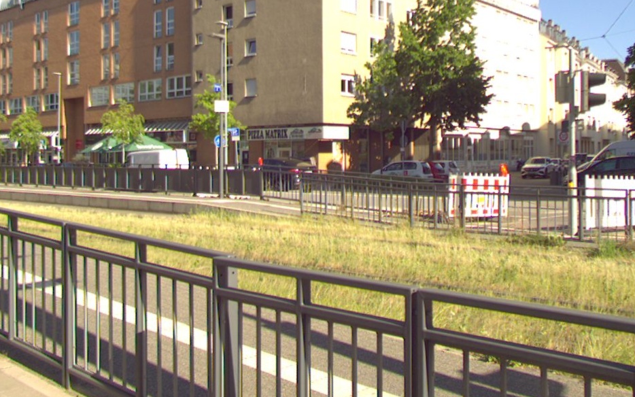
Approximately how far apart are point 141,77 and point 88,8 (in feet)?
35.7

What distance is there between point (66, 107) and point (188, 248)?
193ft

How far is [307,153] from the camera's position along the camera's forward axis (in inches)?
1778

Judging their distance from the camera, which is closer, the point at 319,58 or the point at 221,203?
the point at 221,203

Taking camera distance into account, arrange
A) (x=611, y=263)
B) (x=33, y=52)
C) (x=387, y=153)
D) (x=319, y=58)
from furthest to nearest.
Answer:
(x=33, y=52)
(x=387, y=153)
(x=319, y=58)
(x=611, y=263)

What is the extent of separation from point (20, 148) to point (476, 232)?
65.5 meters

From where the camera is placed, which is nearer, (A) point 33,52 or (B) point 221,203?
(B) point 221,203

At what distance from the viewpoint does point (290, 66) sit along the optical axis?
44112mm

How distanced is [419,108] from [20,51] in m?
46.9

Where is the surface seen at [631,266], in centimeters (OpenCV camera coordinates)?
(405, 85, 900)

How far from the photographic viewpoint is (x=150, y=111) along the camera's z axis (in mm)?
55328

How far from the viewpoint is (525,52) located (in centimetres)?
6850

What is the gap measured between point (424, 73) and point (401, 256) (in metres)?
35.9

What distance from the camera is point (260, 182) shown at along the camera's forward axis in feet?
61.0

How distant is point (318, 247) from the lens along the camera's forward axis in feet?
34.6

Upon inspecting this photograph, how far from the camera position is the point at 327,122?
1691 inches

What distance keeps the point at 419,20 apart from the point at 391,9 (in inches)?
131

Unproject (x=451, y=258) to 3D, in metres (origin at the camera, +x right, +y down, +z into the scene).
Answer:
(2.00, 0.86, 10.28)

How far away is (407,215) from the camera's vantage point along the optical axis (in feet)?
50.9

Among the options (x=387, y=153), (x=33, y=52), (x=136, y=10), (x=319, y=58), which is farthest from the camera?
(x=33, y=52)

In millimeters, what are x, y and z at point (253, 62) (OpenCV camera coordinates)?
(-4465, -9111, 46298)

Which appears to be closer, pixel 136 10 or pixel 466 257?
pixel 466 257

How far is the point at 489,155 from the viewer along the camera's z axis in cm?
6327
